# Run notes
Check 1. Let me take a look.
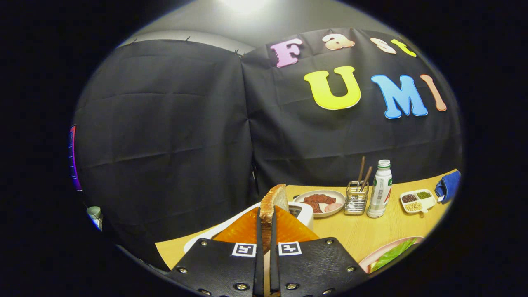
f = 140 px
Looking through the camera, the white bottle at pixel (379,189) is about 25.7 centimetres away.
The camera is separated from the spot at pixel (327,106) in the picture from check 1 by 62.2 centimetres.
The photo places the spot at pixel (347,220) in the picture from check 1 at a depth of 31.3 centimetres.
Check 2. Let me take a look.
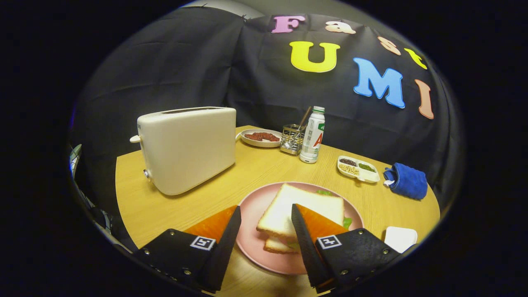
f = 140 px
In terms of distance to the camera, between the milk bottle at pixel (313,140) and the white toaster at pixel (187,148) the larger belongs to the milk bottle.
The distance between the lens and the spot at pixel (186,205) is 20.2 centimetres.
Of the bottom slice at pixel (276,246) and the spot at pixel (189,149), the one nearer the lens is the bottom slice at pixel (276,246).
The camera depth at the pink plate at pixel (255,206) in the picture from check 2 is 21.4 centimetres.
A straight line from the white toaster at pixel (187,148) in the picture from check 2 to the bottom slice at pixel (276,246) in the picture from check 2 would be 22.1 centimetres long.
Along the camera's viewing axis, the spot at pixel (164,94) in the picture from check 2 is 52.6 centimetres out.
